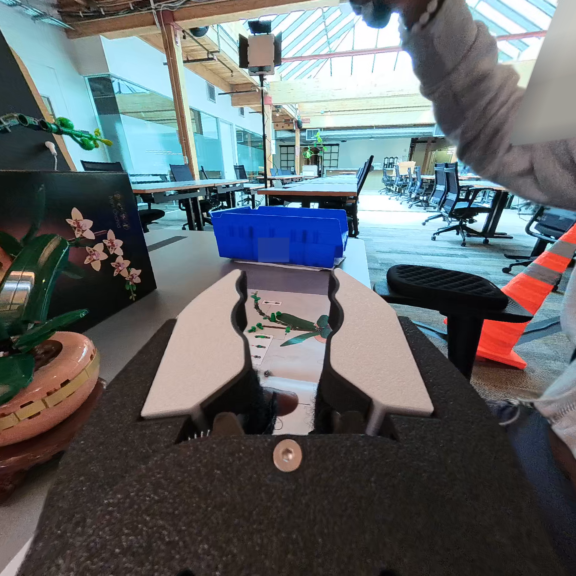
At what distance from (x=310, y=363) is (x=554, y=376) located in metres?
1.561

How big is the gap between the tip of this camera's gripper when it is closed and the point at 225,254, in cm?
44.5

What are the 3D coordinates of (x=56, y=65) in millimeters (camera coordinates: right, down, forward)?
(-3619, -3487, 3783)

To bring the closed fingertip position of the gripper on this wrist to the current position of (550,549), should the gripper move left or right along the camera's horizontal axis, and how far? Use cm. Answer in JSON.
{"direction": "right", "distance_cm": 4.5}

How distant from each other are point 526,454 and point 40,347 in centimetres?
40.1

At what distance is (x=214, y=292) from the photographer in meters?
0.108

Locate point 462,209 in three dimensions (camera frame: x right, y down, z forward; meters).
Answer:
(2.238, -1.004, 3.106)

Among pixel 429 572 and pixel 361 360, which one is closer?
pixel 429 572

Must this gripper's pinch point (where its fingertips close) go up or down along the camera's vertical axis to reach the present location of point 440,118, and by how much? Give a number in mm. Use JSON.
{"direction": "up", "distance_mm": 250}

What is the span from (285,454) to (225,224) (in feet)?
1.695

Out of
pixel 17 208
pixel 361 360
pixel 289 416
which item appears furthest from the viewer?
pixel 17 208

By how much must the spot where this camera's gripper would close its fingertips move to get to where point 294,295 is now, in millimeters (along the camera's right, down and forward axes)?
(10, 22, 266)

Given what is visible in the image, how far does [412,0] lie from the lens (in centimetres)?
28.8

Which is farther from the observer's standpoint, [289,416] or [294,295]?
[294,295]

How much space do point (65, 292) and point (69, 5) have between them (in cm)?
629.7

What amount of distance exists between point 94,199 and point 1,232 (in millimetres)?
103

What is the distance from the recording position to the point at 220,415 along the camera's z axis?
0.198ft

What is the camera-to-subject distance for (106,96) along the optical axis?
432.0 centimetres

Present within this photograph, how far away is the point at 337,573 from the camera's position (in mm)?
36

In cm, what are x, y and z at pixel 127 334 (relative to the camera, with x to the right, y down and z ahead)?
(-20.6, 6.0, 31.2)

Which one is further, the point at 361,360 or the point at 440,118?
the point at 440,118

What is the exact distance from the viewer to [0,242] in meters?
0.229

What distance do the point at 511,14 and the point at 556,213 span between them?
186.05 inches

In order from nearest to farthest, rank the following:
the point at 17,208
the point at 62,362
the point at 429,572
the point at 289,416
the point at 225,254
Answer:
the point at 429,572 < the point at 62,362 < the point at 289,416 < the point at 17,208 < the point at 225,254

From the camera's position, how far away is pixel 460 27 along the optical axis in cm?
30.2

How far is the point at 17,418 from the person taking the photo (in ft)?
0.460

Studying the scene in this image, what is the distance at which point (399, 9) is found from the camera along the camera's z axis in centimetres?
29.4
